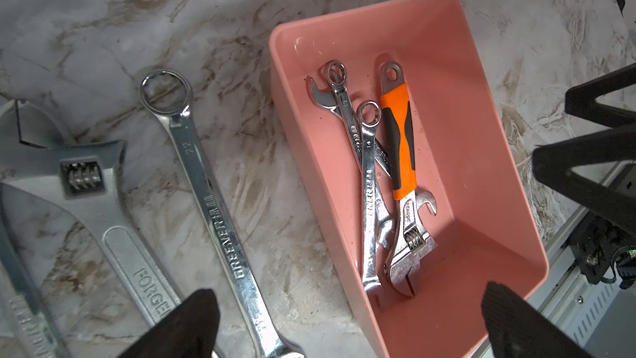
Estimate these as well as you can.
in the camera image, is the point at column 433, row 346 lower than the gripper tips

Yes.

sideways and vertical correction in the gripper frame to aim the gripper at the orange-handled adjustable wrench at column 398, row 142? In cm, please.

4.3 cm right, 2.7 cm down.

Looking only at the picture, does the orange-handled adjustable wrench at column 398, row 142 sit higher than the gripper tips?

Yes.

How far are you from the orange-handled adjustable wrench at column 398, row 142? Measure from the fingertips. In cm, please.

17.1 cm.

